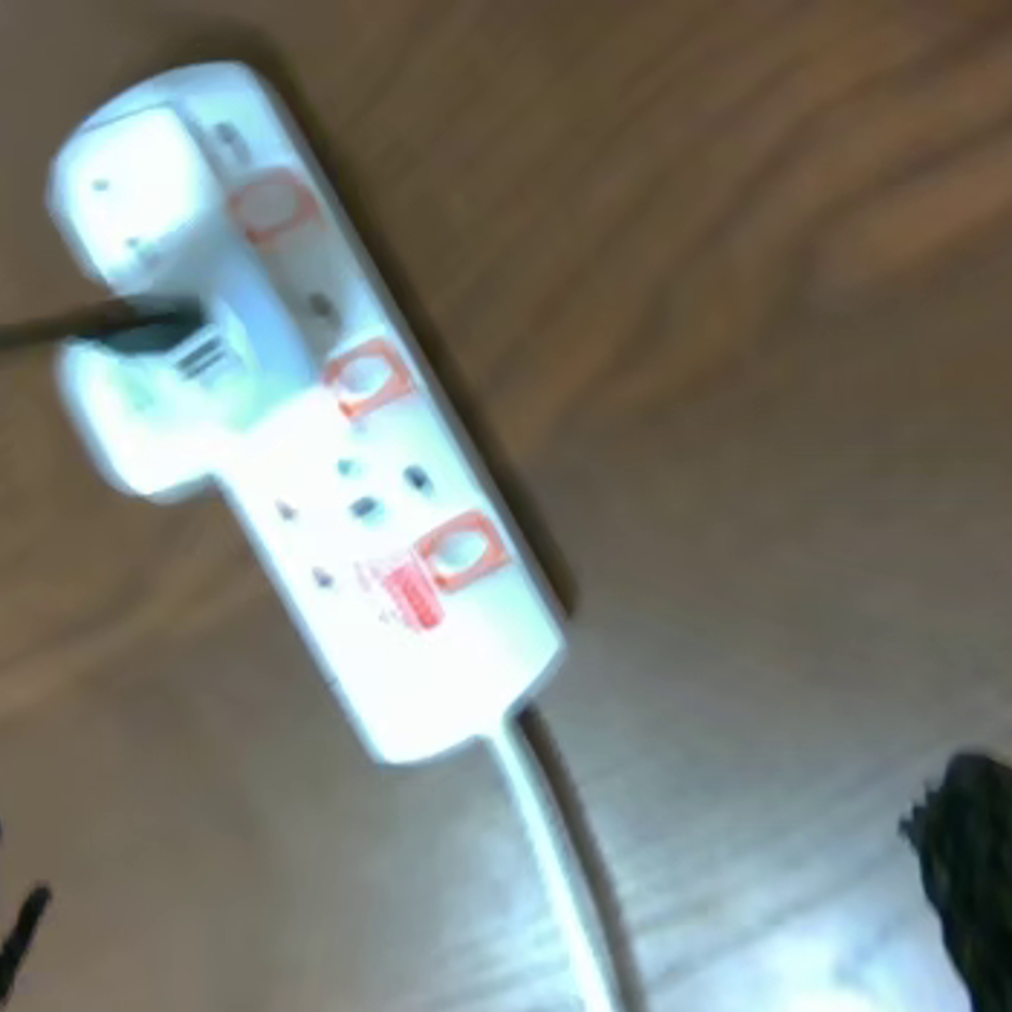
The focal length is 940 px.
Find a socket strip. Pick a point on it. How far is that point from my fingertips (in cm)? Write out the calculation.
Where the fingertips would meet: at (419, 860), depth ≈ 9.5 cm
Socket strip: at (195, 206), depth ≈ 26.0 cm
Forward = object depth - fingertip depth = 26.0 - 9.5 = 16.5 cm
Right of the fingertips ≈ -6.3 cm
Down from the fingertips ≈ -12.1 cm
Straight-line distance = sqrt(forward^2 + right^2 + down^2) = sqrt(16.5^2 + (-6.3)^2 + (-12.1)^2) = 21.4 cm
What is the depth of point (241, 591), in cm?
30.8
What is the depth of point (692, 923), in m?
0.282
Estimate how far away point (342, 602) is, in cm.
27.1
